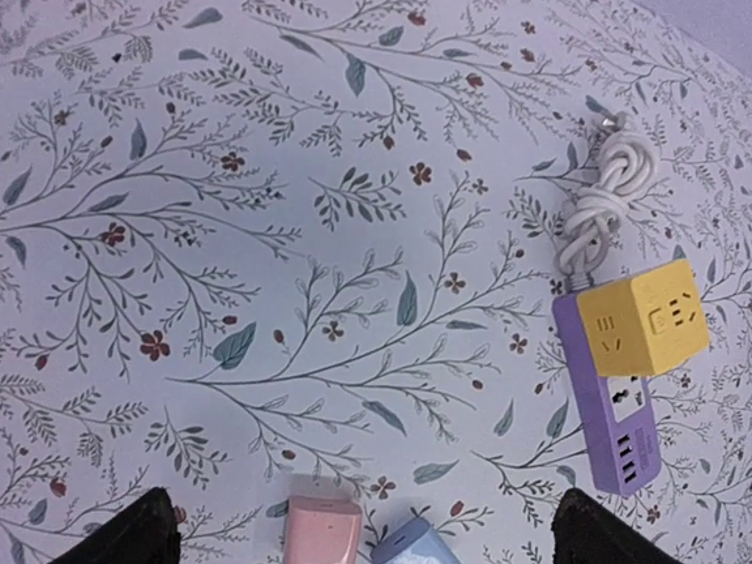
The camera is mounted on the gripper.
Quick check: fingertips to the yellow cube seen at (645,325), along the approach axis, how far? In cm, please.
12.8 centimeters
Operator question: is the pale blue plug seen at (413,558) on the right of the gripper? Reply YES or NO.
YES
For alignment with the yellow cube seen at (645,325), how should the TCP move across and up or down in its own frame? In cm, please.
right: 15.8 centimeters / down: 2.1 centimeters
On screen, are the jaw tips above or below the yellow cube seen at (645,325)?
below
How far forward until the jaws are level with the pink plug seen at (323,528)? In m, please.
0.087 meters
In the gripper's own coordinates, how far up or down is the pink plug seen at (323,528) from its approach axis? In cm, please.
down: 12.6 centimeters
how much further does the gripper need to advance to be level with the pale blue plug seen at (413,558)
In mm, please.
82 millimeters
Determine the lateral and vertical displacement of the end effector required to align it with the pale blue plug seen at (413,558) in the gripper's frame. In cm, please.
right: 2.8 centimeters / down: 15.2 centimeters
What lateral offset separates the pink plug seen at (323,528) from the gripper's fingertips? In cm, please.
left: 2.4 centimeters
